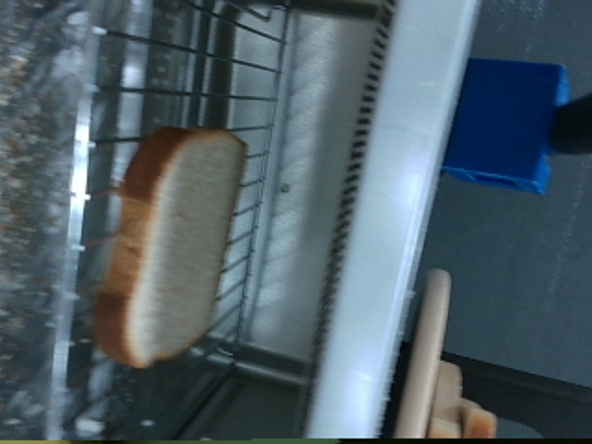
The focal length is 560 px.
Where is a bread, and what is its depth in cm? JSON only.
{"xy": [182, 182], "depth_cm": 22.7}
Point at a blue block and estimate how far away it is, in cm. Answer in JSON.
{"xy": [511, 98], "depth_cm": 24.0}
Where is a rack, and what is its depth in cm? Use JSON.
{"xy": [165, 61], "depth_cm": 30.8}
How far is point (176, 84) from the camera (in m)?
0.325
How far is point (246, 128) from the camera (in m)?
0.382
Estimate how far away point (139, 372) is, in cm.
34.9
